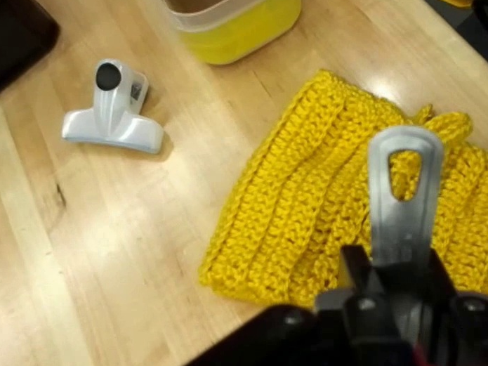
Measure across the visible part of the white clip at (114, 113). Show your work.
Actual size ≈ 6.5 cm
Opposite edges: (110, 145), (122, 63)
Size in pixels = sqrt((122 - 110)^2 + (145 - 63)^2) = 83 px
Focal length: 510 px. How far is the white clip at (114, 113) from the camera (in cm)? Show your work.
Depth = focal length * actual size / size in pixels = 510 * 6.5 / 83 = 39.9 cm
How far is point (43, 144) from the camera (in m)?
0.450
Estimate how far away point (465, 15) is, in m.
0.634
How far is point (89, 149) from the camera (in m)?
0.437
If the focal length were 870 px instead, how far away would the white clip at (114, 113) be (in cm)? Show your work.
Depth = focal length * actual size / size in pixels = 870 * 6.5 / 83 = 68.1 cm
